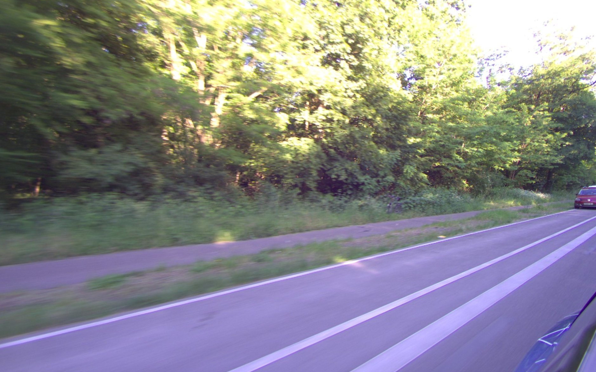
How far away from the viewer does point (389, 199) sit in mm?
16514

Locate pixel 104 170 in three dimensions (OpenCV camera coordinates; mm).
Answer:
(-5205, -390, 8407)

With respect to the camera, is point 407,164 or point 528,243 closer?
point 528,243

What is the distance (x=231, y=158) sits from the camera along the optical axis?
37.4 ft

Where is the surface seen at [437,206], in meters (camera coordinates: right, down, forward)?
(7.86, 1.09, 17.76)

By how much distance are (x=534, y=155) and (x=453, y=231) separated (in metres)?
30.8

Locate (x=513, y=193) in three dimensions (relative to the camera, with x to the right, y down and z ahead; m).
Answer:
(20.35, 0.72, 29.85)

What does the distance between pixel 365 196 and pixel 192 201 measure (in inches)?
323

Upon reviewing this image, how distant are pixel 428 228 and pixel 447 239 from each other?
3079 millimetres

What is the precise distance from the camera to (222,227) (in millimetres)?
9231

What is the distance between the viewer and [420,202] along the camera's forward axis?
17.0m

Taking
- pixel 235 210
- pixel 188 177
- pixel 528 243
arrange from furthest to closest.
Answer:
pixel 188 177 > pixel 235 210 > pixel 528 243

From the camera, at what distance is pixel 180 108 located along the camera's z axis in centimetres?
943

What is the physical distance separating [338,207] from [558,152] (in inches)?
1439

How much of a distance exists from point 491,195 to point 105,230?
1093 inches

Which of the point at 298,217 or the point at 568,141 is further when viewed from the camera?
the point at 568,141

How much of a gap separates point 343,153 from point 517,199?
1892 cm

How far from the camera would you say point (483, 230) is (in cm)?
1069

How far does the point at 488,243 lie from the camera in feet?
27.4

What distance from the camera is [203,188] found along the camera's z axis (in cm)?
1182

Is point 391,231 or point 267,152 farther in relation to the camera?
point 267,152

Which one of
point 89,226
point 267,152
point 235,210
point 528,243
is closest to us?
point 89,226

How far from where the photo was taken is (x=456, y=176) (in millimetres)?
24903
